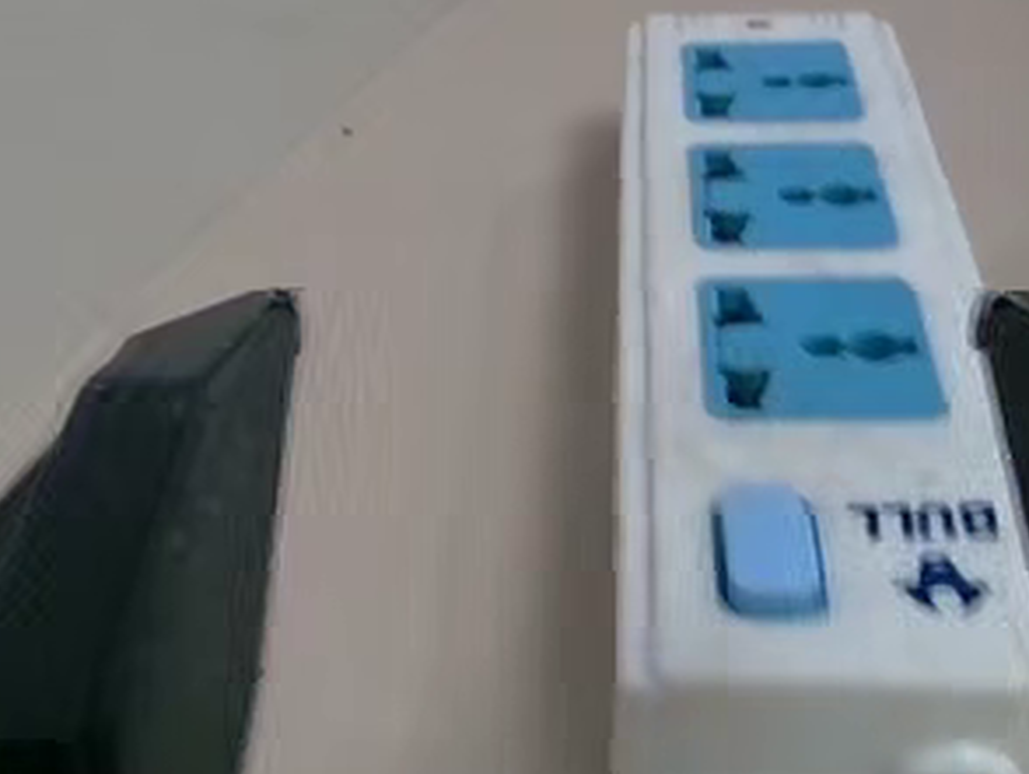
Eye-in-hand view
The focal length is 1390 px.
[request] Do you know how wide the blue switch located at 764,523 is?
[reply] ~1.2 cm
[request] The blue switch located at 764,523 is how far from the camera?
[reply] ~16.9 cm
